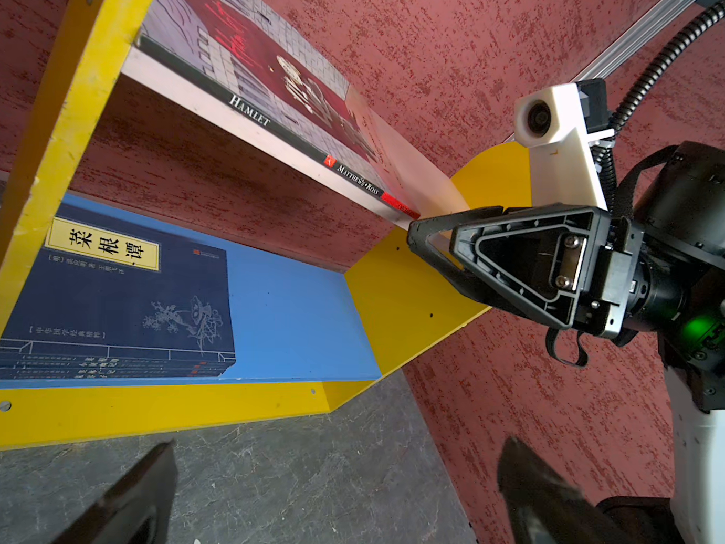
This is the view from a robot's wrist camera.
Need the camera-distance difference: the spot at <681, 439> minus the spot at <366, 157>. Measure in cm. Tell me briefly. 5.0 cm farther.
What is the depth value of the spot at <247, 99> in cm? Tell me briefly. Its depth is about 15.3 cm.
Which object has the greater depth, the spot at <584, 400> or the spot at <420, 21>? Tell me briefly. The spot at <584, 400> is further.
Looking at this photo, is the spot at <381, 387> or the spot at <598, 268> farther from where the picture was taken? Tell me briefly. It would be the spot at <381, 387>.
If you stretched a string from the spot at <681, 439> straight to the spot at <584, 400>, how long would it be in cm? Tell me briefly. Looks like 53.7 cm.
